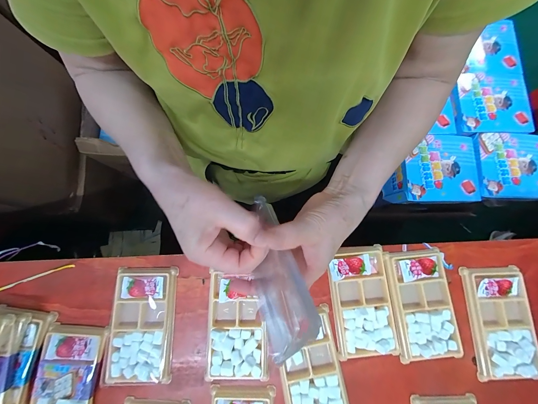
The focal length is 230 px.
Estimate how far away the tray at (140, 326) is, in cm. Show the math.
Endpoints: (144, 268), (135, 383)
Real size ≈ 14.9 cm
Size in pixels = √((144 - 135)² + (383 - 268)²) = 115 px
Distance from the camera = focal length × real size / size in pixels = 230 × 14.9 / 115 = 29.8 cm
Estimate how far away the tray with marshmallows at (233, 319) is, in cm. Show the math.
Endpoints: (213, 270), (213, 381)
Real size ≈ 14.1 cm
Size in pixels = 381 - 270 = 111 px
Distance from the camera = focal length × real size / size in pixels = 230 × 14.1 / 111 = 29.2 cm
